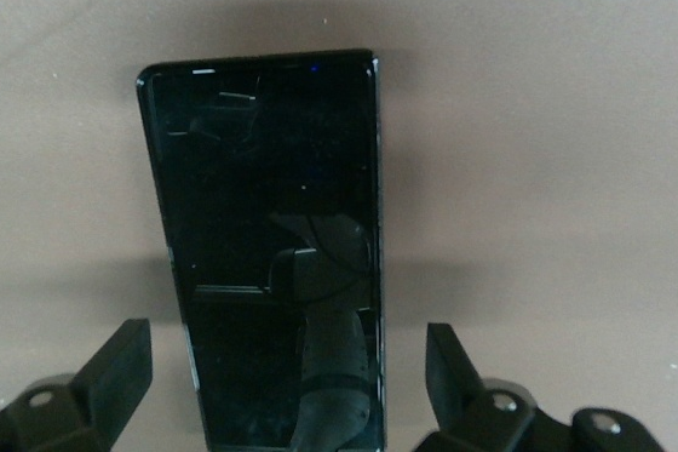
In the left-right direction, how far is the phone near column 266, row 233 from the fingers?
7 mm left
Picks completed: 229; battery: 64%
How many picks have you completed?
229 picks
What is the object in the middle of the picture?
It is a black phone.
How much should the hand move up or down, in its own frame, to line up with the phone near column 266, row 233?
40 mm up
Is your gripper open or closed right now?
Open
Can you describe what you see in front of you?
A black phone with a dark, glossy screen is lying on a plain greyish-brown surface, and the screen shows some reflections. Two black gripper fingers reach in from the bottom left and bottom right. Soft shadows fall on the surface around the phone.
